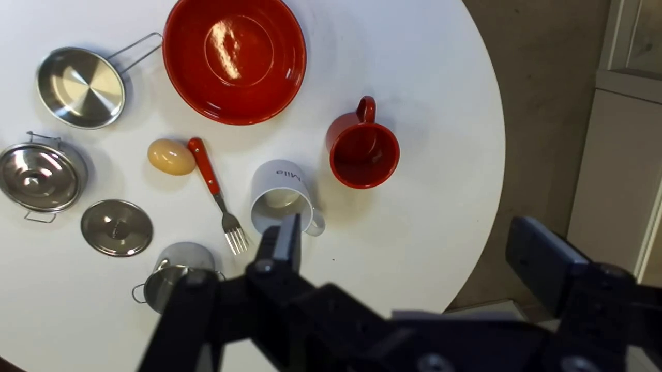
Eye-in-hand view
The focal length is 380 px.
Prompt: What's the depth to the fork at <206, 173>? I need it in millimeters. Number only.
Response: 535

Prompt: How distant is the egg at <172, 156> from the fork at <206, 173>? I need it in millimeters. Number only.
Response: 56

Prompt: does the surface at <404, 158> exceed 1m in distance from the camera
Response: No.

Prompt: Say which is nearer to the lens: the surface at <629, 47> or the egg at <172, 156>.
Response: egg at <172, 156>

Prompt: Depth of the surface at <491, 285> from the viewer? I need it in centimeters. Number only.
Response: 168.7

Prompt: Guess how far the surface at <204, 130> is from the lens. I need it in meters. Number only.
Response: 0.520

